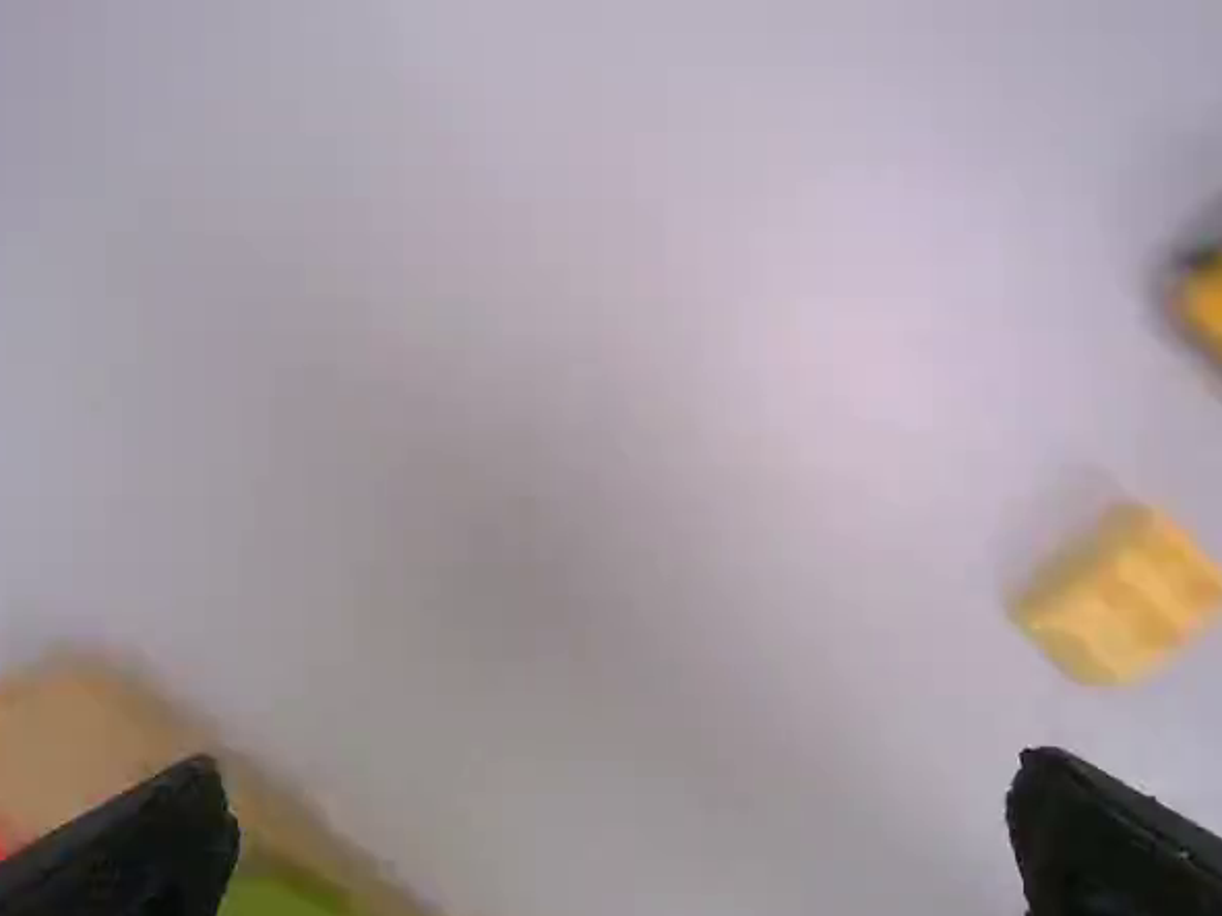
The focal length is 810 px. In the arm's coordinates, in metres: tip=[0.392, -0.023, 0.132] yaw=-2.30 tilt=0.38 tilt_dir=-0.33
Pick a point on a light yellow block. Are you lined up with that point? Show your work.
Light yellow block: at (1127, 594)
Going straight down, the gripper lands at: (701, 558)
Gap right in the image ≈ 0.128 m
Gap up in the image ≈ -0.010 m
Image right, in the arm's axes = (cos(yaw), sin(yaw)) = (cos(-2.30), sin(-2.30)) = (-0.666, -0.746)
Image up, in the arm's axes = (-sin(yaw), cos(yaw)) = (0.746, -0.666)
Move = gap right × image right + gap up × image up = 0.128 × (-0.666, -0.746) + (-0.010) × (0.746, -0.666) = (-0.093, -0.089) m
Goal = tip + move = (0.392, -0.023) + (-0.093, -0.089) = (0.299, -0.112) m
Distance to move = √((-0.093)² + (-0.089)²) = 0.129 m
Lined up (within 0.02 m)? 0.129 ≥ 0.02, so no
